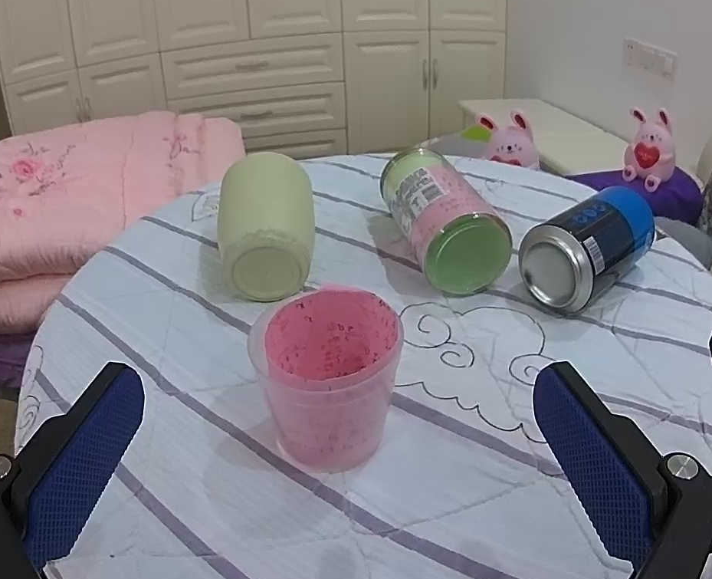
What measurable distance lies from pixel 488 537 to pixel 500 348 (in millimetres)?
128

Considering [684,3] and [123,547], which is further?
[684,3]

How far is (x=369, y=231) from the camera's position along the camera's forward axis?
0.407 m

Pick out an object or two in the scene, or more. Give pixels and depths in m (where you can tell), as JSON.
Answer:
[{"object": "pale green cup", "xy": [266, 228], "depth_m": 0.305}, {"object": "pink quilt", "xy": [40, 217], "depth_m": 0.773}, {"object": "round table", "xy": [346, 570], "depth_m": 0.173}, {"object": "pink translucent cup", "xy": [325, 382]}]

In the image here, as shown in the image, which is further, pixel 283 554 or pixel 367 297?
pixel 367 297

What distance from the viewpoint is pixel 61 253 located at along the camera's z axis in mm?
744

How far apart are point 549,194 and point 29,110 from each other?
2.185m

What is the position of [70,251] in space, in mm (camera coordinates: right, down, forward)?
(-520, -56, 750)

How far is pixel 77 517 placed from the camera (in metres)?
0.071

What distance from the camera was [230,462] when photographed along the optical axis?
8.60 inches

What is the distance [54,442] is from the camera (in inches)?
2.81

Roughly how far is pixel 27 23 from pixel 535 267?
2.210 meters

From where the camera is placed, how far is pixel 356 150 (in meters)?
2.125

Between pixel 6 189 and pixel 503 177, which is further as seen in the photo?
pixel 6 189

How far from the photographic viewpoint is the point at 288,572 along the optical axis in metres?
0.172

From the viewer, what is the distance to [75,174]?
3.191ft

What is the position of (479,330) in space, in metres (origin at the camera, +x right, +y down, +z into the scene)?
(0.080, 0.028, 0.299)

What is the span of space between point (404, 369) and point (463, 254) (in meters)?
0.091
